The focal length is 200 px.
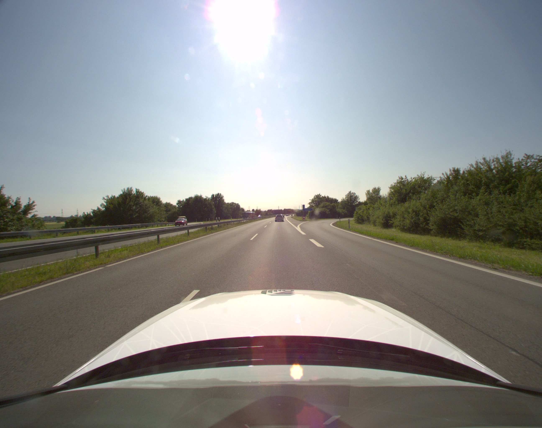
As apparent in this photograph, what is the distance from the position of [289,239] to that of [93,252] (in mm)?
9464

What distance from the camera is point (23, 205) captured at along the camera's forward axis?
21731mm

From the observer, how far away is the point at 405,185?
2566 cm

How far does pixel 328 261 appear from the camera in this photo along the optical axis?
21.2ft

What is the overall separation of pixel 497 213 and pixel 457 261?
9.08 meters

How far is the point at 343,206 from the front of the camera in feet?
251

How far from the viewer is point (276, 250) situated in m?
8.53

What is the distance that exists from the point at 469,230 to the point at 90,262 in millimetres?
20205

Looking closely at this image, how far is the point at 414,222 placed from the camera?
723 inches

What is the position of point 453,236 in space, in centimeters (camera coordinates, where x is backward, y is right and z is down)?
(-1464, 1290, 172)

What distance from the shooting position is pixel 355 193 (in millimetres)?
75546

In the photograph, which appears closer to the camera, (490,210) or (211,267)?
(211,267)

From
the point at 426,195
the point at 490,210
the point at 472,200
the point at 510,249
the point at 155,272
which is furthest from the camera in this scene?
the point at 426,195

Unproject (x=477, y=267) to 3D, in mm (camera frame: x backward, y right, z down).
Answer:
(-5750, 5740, 1522)

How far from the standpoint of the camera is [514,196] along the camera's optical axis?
40.7 feet

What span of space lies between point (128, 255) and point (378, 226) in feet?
86.9

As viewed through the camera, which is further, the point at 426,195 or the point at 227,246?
the point at 426,195

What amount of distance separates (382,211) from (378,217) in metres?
2.13

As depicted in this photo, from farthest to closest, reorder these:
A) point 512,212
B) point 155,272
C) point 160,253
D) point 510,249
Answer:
point 512,212 > point 510,249 > point 160,253 > point 155,272

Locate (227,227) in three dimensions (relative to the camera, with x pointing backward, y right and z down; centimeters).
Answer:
(-2426, -565, 172)

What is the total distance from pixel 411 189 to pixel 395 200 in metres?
2.41

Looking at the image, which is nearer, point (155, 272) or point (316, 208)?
point (155, 272)

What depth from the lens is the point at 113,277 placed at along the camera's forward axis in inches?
202
